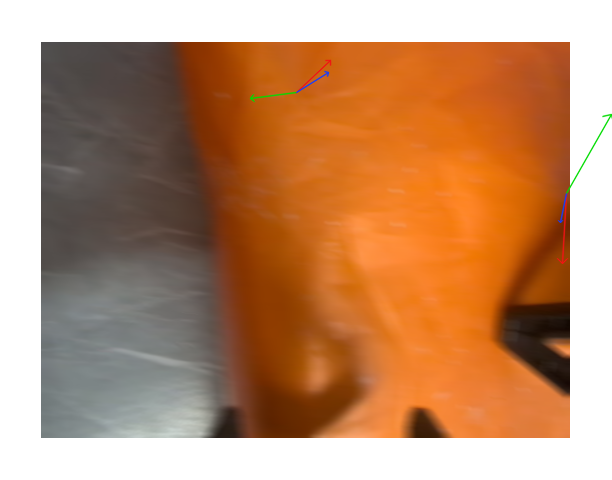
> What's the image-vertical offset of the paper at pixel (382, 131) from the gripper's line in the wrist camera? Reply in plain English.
A correction of 2.5 inches up.
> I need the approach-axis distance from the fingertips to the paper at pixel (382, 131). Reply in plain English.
Around 1.7 inches forward.
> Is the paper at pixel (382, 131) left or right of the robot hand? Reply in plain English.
Pretty sure it's right.
